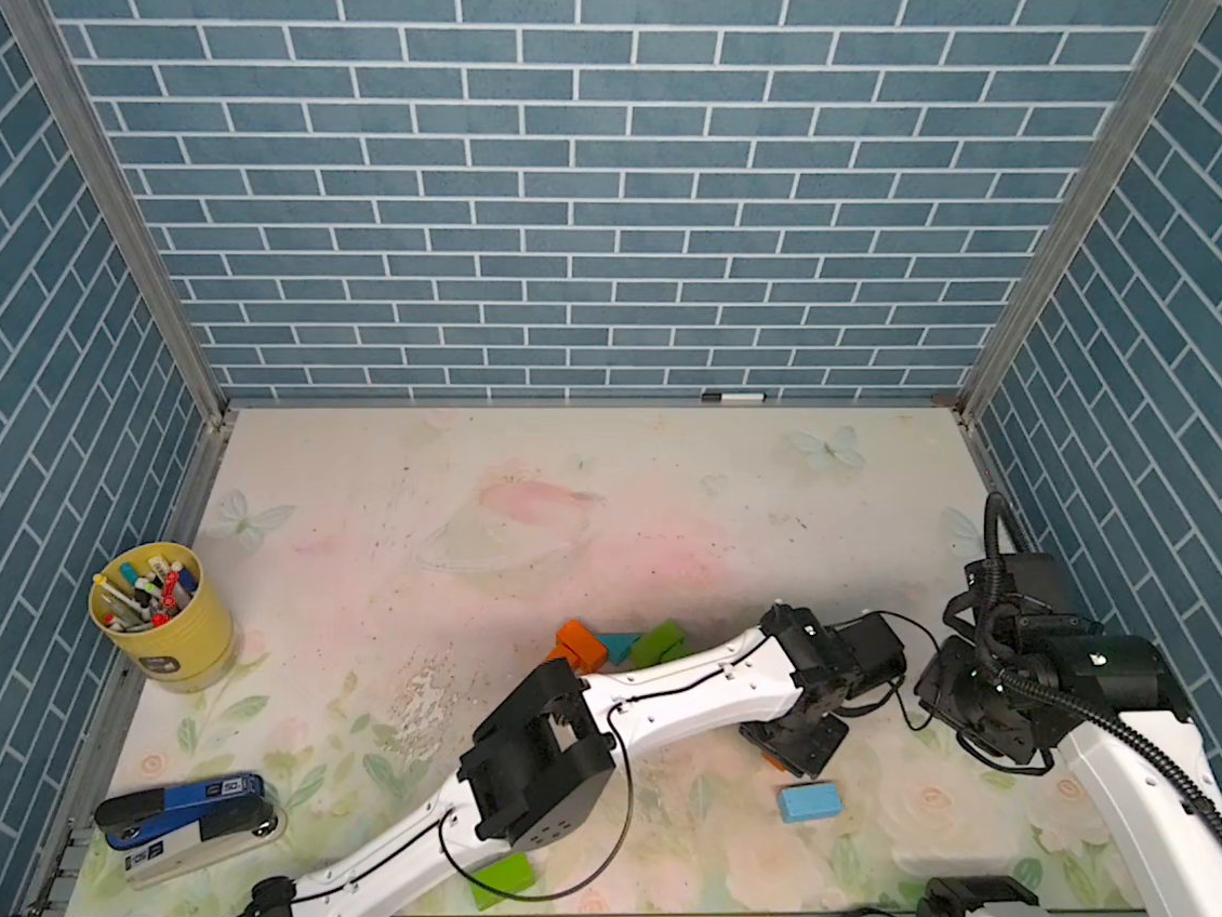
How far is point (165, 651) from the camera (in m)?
0.84
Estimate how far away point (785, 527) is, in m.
1.10
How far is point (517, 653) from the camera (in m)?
0.97
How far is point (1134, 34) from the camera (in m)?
0.86
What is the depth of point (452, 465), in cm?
116.5
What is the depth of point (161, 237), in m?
1.05
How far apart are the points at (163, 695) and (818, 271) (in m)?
0.99
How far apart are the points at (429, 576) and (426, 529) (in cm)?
7.2
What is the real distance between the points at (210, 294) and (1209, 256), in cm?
119.9
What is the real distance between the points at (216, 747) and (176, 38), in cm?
77.9
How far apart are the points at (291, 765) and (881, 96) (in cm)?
100.7
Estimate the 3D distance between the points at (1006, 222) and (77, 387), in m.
1.17
